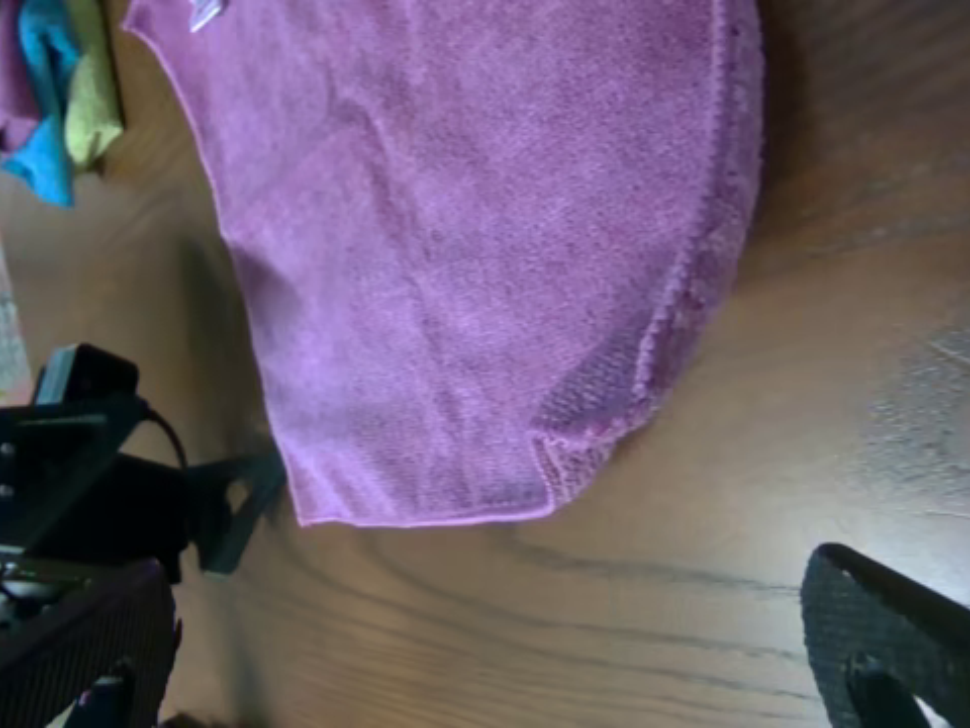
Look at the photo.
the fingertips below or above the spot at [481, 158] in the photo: below
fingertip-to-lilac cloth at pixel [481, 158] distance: 15.5 cm
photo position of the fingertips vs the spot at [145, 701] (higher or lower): higher
